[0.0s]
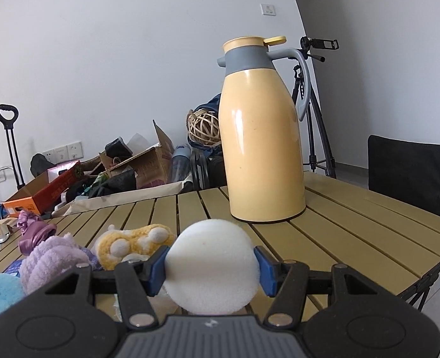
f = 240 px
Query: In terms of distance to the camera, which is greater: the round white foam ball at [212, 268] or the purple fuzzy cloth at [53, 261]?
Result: purple fuzzy cloth
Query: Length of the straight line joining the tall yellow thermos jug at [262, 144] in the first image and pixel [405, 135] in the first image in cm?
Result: 208.8
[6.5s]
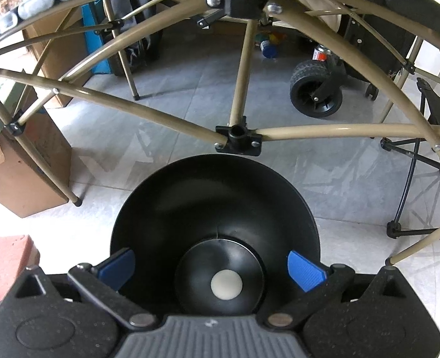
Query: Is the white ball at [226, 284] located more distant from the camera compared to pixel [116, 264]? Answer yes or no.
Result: yes
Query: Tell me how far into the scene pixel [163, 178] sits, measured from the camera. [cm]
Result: 27.7
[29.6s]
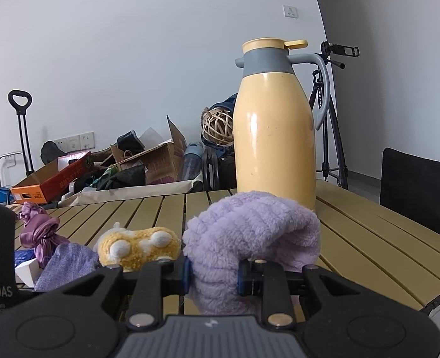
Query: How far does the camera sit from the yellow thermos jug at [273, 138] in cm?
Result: 33.6
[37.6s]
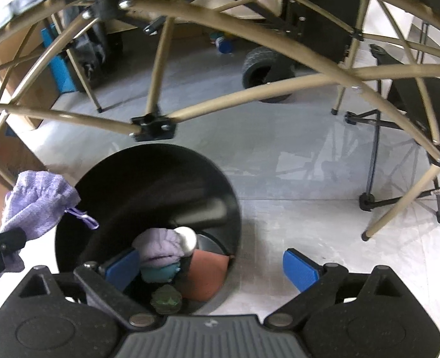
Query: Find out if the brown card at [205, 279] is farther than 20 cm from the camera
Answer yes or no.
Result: yes
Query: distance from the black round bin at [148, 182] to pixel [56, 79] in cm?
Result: 92.3
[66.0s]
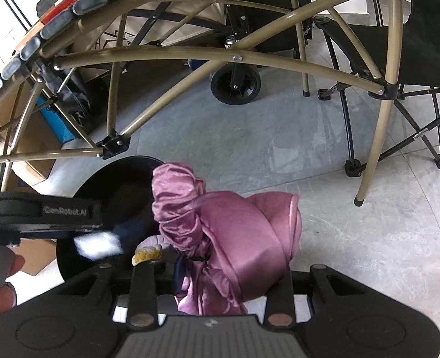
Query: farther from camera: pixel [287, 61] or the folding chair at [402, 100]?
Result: folding chair at [402, 100]
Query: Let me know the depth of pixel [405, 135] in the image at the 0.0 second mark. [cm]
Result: 162.4
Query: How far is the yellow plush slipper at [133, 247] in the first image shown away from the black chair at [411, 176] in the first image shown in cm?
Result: 63.7
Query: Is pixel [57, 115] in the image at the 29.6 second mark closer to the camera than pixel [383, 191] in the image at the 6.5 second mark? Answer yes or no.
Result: no
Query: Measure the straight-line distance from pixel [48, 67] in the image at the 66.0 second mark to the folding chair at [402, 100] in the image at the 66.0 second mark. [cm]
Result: 96.6
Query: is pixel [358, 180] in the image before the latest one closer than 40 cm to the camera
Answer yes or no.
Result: no
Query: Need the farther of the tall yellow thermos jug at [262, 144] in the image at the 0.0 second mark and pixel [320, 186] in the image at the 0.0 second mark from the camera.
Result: pixel [320, 186] in the image at the 0.0 second mark
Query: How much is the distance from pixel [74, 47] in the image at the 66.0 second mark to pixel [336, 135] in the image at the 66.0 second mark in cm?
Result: 86.9
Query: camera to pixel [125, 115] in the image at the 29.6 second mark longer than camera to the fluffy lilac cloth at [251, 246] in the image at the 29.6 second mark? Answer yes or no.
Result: yes
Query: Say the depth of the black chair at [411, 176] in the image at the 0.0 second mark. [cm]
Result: 45.6
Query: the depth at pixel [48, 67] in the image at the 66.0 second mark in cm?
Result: 18.9
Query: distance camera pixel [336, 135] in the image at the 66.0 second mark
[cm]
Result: 60.7
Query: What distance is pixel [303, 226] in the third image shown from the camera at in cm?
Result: 11.0
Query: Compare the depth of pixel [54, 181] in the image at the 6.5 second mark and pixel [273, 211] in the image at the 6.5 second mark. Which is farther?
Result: pixel [54, 181] in the image at the 6.5 second mark
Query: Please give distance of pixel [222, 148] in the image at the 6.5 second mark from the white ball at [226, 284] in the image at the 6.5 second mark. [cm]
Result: 30.6
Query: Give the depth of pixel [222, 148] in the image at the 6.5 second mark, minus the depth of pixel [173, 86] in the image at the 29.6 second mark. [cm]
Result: -89.1
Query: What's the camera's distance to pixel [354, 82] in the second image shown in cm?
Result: 84.4
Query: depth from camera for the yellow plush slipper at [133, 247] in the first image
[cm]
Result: 25.6
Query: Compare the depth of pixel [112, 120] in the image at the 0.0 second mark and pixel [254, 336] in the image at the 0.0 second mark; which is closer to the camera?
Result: pixel [254, 336] in the image at the 0.0 second mark
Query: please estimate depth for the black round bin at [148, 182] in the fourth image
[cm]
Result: 34.6
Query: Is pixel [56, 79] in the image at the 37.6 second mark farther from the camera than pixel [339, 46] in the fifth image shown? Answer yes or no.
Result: yes
